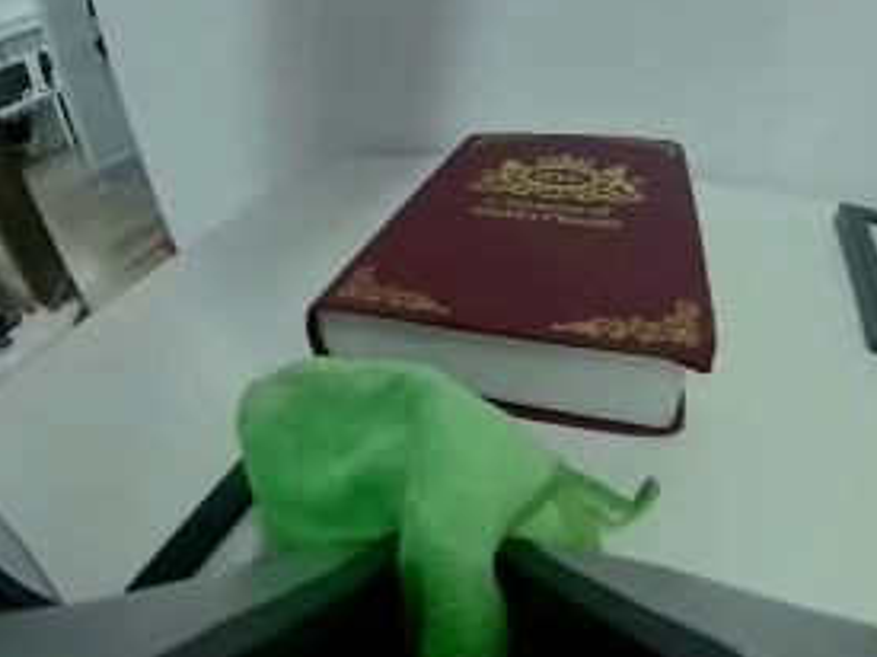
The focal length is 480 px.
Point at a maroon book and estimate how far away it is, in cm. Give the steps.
Position in the image: (540, 240)
Edge pixels: (362, 246), (712, 298)
Size in pixels = √((712 - 362)² + (298 - 246)²) = 354 px
Physical size ≈ 15.3 cm
Distance from the camera = focal length × physical size / size in pixels = 480 × 15.3 / 354 = 20.7 cm
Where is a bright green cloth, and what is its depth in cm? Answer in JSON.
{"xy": [393, 457], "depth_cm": 11.4}
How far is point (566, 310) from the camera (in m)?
0.171
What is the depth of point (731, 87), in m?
0.311
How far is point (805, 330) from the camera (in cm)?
21.3
